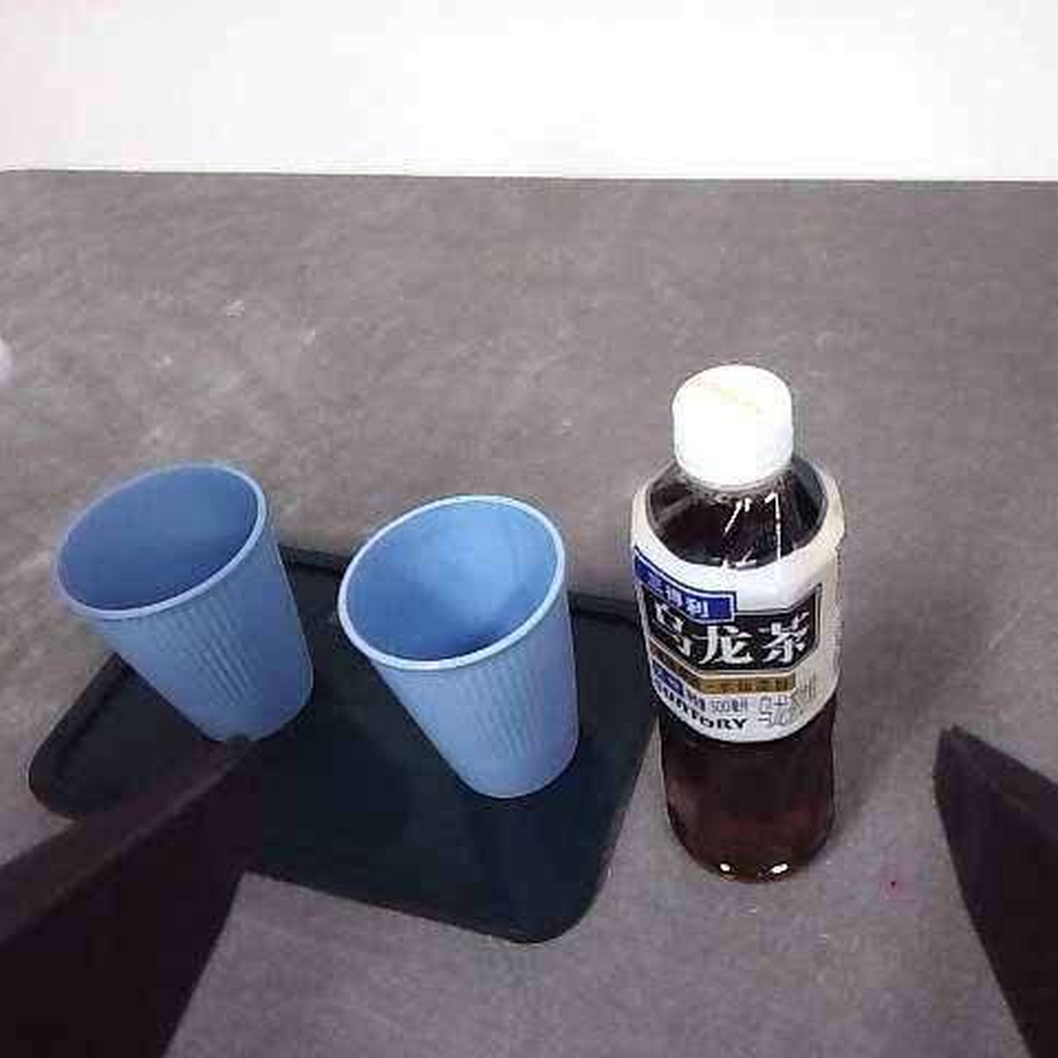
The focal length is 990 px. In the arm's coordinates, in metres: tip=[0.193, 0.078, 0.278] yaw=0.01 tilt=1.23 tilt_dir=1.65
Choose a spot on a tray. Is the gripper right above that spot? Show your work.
Tray: at (120, 761)
Going straight down, the gripper lands: below the picture
Gap right in the picture ~ -0.262 m
Gap up in the picture ~ 0.194 m
Picture right, in the arm's axes = (cos(yaw), sin(yaw)) = (cos(0.01), sin(0.01)) = (1.000, 0.010)
Picture up, in the arm's axes = (-sin(yaw), cos(yaw)) = (-0.010, 1.000)
Move = gap right * picture right + gap up * picture up = -0.262 * (1.000, 0.010) + 0.194 * (-0.010, 1.000) = (-0.264, 0.191) m
New position = tip + move = (0.193, 0.078) + (-0.264, 0.191) = (-0.071, 0.269) m
Length of the move = sqrt((-0.264)**2 + 0.191**2) = 0.326 m
Lined up (within 0.02 m)? 0.326 >= 0.02, so no
